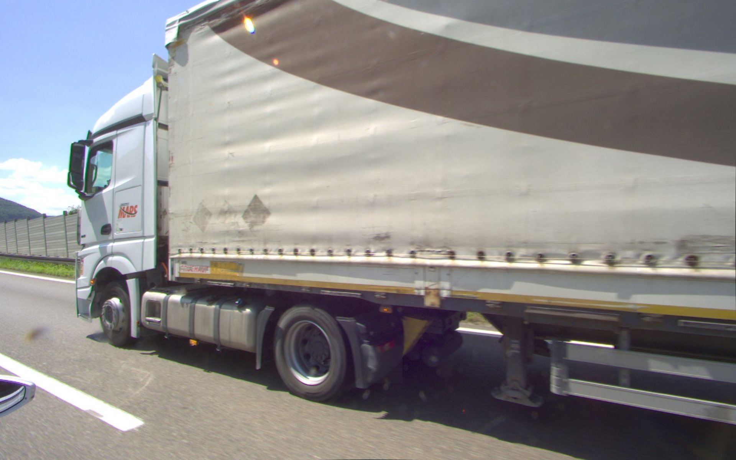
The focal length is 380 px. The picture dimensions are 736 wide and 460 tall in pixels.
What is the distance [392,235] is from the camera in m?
3.07

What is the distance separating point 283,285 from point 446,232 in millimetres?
1690

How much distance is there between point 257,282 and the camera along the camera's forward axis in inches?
149

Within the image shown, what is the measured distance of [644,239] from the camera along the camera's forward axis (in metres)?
2.25

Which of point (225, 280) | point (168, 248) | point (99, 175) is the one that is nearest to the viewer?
point (225, 280)

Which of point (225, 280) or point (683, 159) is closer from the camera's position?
point (683, 159)

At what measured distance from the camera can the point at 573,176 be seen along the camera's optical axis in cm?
245

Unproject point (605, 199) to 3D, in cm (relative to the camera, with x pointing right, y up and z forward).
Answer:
(149, 23, 236)

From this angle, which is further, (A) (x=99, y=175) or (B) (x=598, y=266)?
(A) (x=99, y=175)

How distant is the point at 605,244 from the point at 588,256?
0.38ft

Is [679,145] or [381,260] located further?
[381,260]

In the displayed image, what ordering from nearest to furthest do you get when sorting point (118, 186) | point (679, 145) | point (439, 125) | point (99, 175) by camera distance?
1. point (679, 145)
2. point (439, 125)
3. point (118, 186)
4. point (99, 175)

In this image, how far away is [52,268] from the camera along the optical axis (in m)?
17.8

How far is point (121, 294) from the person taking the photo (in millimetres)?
5357

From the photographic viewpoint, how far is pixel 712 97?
2.09 meters

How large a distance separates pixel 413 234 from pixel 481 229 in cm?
54

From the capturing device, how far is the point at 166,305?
15.7 ft

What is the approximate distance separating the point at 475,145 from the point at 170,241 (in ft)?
12.6

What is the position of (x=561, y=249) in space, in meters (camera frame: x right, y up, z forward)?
(1.27, -0.08, 2.48)

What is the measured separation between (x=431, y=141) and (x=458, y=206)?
53 centimetres

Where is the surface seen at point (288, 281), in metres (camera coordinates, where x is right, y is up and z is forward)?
(-0.77, -0.41, 3.61)

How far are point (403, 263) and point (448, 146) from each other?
0.93 metres

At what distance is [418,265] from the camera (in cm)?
293
